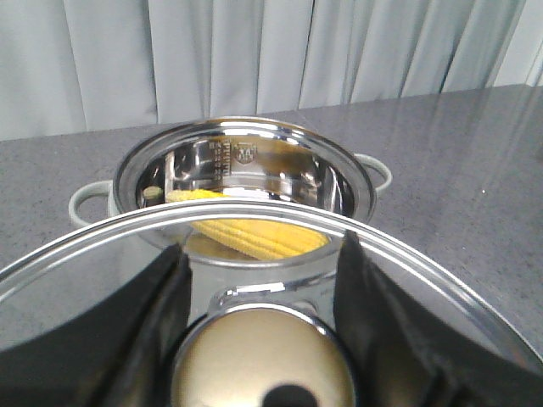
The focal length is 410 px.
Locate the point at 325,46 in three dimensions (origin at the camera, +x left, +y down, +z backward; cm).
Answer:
(-10.1, -26.4, -79.5)

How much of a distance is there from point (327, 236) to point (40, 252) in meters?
0.119

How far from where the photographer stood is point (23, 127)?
25.64 inches

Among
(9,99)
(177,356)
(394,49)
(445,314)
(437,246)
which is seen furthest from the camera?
(394,49)

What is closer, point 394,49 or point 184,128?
point 184,128

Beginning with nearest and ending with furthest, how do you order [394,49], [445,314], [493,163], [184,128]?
[445,314] < [184,128] < [493,163] < [394,49]

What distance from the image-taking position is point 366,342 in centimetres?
10.1

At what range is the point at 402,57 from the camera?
889 mm

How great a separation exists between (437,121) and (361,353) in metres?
0.837

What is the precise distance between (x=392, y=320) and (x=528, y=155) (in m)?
0.813

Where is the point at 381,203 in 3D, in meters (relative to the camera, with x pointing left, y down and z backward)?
(-0.157, 0.028, -0.598)

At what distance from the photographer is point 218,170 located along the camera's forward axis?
485 millimetres

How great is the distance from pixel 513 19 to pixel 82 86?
3.038 feet

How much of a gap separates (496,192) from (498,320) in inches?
21.48

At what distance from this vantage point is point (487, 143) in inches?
31.21

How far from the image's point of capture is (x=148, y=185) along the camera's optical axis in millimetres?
402

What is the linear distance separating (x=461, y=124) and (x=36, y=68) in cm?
77.3

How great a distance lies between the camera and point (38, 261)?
15.6 centimetres

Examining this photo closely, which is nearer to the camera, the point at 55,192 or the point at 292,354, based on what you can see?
the point at 292,354

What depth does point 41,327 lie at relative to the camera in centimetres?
30.7

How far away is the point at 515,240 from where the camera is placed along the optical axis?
553mm

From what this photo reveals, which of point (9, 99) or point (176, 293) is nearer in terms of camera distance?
point (176, 293)

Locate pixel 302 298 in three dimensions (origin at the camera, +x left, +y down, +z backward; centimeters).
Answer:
(-1.9, 7.0, -25.7)
